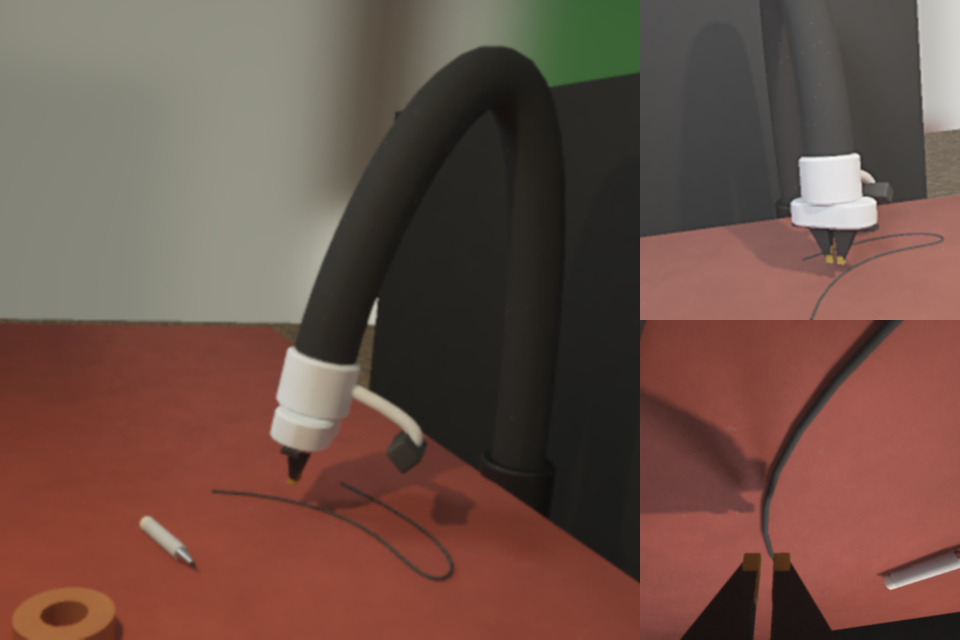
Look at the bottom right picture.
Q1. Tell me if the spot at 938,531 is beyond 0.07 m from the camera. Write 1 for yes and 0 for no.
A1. 1

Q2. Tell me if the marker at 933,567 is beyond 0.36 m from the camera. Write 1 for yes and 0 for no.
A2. 0

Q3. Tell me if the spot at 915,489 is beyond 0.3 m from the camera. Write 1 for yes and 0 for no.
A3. 0

